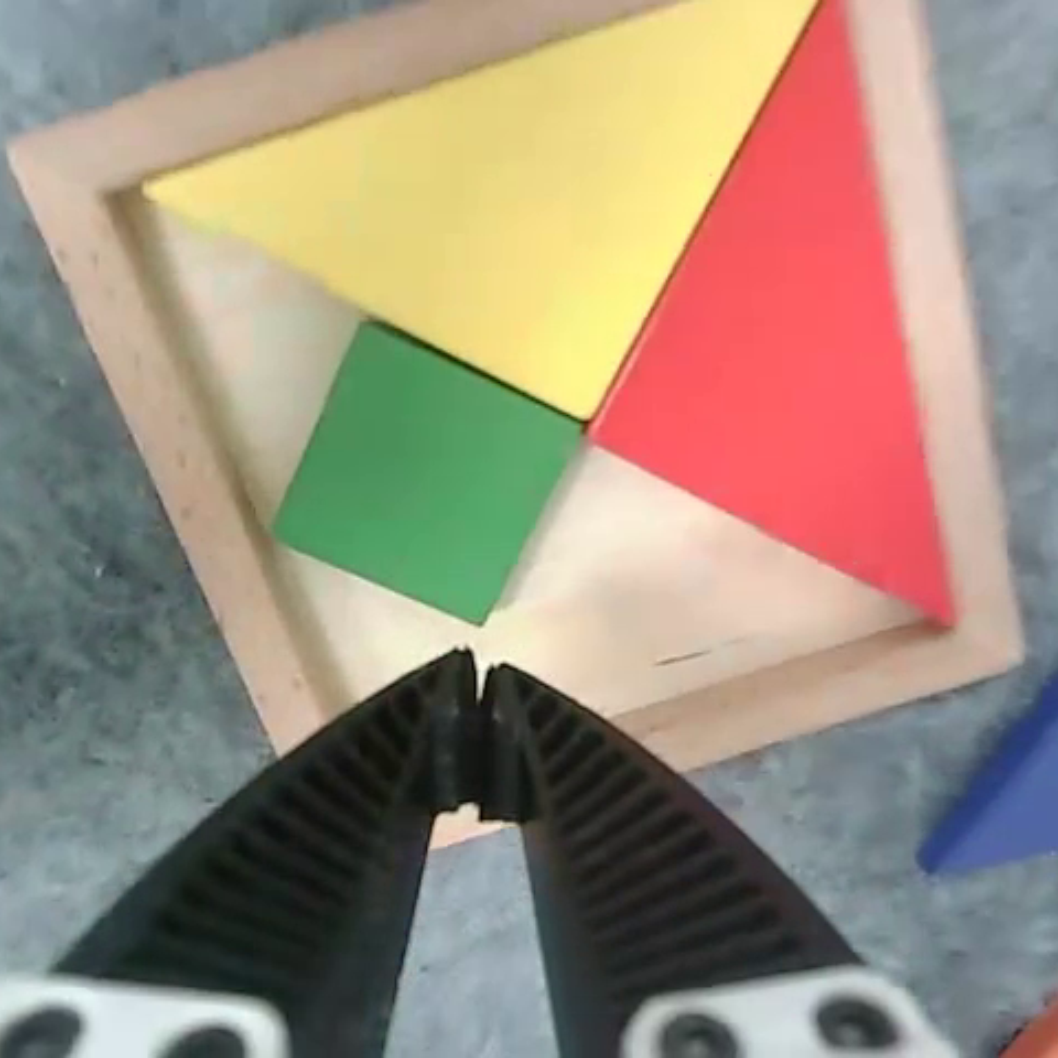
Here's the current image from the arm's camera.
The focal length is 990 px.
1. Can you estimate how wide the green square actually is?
about 34 mm
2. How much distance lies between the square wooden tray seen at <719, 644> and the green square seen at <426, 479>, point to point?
about 58 mm
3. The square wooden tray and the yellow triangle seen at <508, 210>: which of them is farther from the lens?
the square wooden tray
